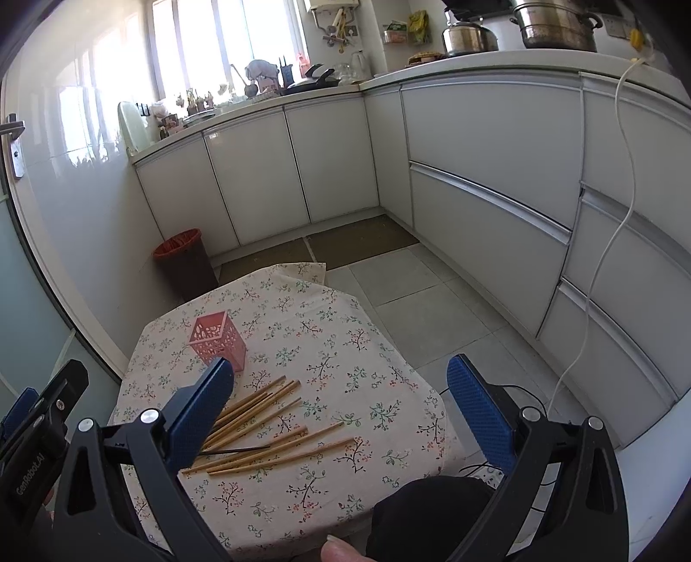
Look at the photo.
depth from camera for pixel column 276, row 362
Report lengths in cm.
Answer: About 47.3 centimeters
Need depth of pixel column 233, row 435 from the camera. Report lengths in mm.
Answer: About 354 millimeters
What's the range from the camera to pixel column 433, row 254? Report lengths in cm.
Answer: About 111.9 centimeters
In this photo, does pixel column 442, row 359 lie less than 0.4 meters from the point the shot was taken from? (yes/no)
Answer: No
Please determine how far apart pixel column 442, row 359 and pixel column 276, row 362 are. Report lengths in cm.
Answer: About 47.5 centimeters
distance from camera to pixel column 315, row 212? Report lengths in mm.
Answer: About 1373 millimeters
